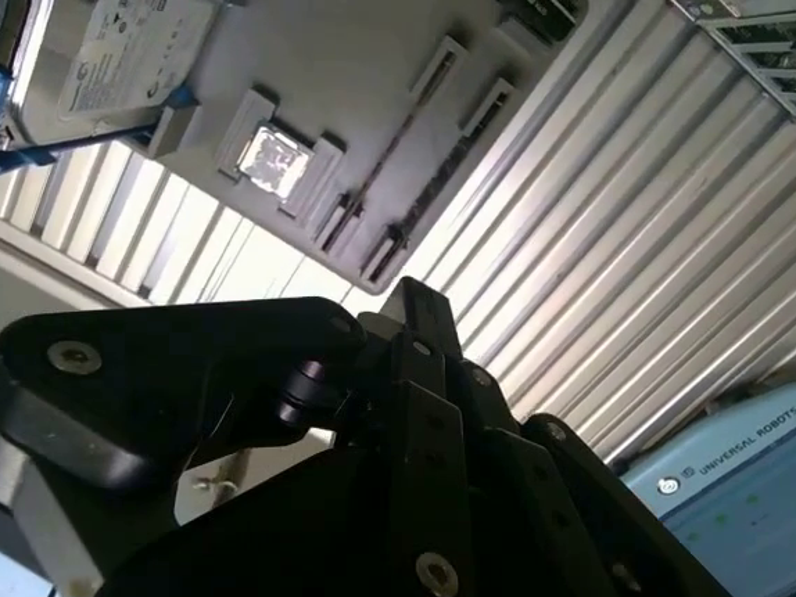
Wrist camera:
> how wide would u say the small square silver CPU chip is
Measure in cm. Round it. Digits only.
4
